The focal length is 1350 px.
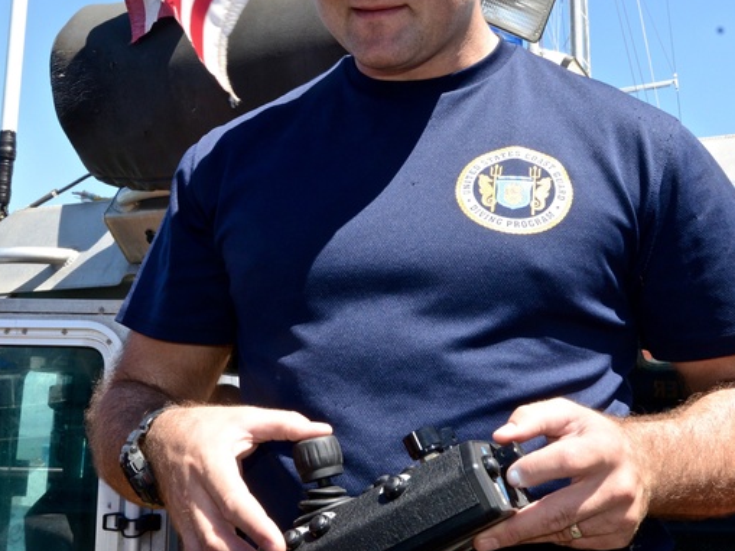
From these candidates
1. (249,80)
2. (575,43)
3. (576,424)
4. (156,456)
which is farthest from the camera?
(575,43)

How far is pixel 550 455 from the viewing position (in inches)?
59.0

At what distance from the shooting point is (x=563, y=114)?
1.95 meters

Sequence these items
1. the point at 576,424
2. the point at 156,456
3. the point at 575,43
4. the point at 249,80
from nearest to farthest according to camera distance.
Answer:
1. the point at 576,424
2. the point at 156,456
3. the point at 249,80
4. the point at 575,43

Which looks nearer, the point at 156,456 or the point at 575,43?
the point at 156,456

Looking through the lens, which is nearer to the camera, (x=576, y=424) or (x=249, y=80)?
(x=576, y=424)

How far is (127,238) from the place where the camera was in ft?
13.0

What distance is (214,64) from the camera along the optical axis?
3480 mm

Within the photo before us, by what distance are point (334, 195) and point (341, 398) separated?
0.30 metres

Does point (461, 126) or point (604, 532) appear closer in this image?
point (604, 532)

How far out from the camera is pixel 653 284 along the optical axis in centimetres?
190

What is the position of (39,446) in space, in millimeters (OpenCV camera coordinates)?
(-917, 480, 3766)

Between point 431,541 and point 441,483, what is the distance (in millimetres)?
64

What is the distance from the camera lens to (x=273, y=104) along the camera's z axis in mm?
2121

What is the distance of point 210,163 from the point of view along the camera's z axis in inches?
82.0

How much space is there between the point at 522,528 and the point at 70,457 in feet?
8.00

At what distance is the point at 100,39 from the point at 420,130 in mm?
1954

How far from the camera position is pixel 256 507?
5.25 ft

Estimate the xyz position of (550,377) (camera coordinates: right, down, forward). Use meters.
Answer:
(0.24, 0.13, 1.79)

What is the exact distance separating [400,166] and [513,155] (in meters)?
0.16

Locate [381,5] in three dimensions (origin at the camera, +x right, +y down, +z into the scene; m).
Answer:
(0.02, -0.39, 1.94)

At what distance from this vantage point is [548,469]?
1498 mm

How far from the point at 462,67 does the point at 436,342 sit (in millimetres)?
475
